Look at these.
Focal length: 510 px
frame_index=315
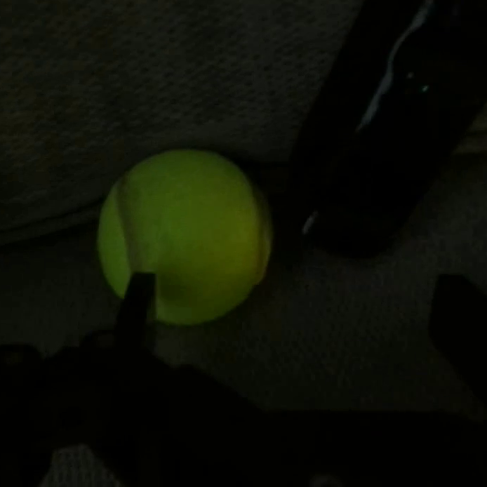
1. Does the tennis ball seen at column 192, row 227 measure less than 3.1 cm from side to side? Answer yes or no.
No.
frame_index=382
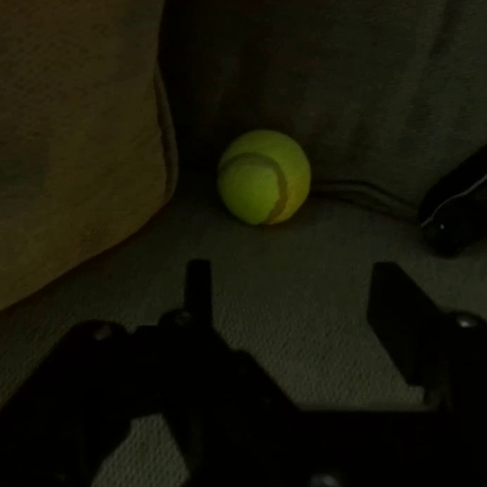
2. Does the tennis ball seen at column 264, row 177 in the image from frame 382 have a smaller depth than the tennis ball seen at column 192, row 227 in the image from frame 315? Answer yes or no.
No.
